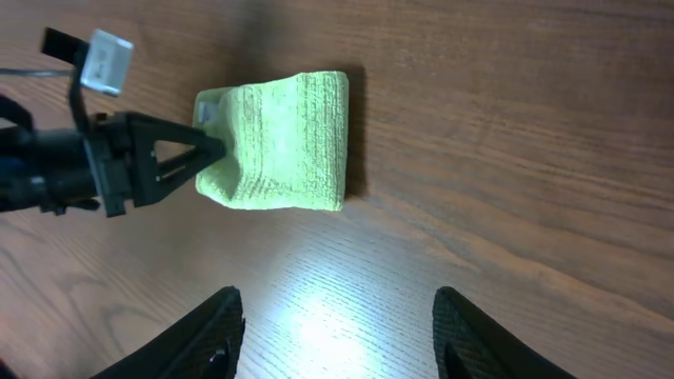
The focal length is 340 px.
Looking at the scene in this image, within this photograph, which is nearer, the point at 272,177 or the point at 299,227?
the point at 272,177

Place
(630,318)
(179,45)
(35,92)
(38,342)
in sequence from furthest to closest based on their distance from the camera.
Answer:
(35,92) → (38,342) → (179,45) → (630,318)

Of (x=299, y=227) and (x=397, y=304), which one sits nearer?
(x=397, y=304)

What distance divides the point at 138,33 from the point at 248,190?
288 millimetres

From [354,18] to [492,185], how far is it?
0.619 feet

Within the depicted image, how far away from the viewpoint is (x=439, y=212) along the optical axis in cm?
26.7

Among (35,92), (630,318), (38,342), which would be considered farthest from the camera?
(35,92)

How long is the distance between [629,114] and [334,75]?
0.205 meters

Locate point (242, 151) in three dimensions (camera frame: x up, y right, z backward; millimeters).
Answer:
(33, -82, -308)

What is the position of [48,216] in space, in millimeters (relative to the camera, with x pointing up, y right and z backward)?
(-40, -402, -477)

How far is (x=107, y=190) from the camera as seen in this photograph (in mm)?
245

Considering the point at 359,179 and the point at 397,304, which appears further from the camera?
the point at 359,179

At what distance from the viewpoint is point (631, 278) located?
21.7 cm

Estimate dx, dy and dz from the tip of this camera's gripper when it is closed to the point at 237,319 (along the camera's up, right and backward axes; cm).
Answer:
(-0.3, -2.7, -0.3)

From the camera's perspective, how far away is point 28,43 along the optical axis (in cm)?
52.5

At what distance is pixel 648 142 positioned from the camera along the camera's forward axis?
21.8 cm

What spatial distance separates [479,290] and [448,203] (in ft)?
0.221

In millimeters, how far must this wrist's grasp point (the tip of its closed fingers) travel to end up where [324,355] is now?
230

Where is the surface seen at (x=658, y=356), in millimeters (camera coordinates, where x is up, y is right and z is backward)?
(-104, 200, -210)

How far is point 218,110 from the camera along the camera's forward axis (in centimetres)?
32.2

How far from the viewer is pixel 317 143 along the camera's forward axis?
271 millimetres

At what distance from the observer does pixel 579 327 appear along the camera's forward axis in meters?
0.226

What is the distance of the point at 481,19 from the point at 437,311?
0.253 metres

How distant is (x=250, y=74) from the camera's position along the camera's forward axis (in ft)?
1.146

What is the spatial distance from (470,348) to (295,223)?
25.4 centimetres

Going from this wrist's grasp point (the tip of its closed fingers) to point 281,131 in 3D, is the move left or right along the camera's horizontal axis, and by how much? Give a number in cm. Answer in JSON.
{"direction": "left", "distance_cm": 4.3}

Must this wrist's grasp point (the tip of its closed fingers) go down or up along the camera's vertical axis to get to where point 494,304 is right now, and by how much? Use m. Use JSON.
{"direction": "down", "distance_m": 0.050}
